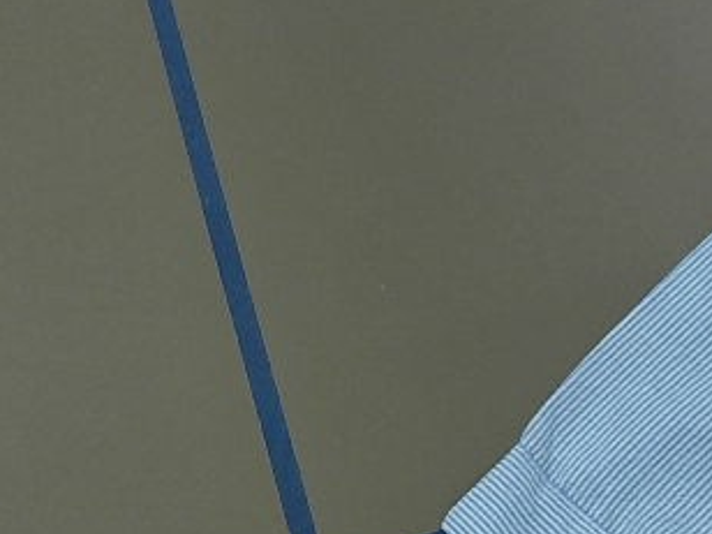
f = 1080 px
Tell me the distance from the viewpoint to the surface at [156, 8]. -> Its depth is about 19.7 in.
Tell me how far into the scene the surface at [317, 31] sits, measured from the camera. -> The depth is 19.1 in.
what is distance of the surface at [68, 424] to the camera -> 17.1 in.
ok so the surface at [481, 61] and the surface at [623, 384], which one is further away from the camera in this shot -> The surface at [481, 61].
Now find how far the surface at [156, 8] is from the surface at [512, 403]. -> Estimated: 9.4 in.
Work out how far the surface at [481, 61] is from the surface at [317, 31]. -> 2.9 in or so.
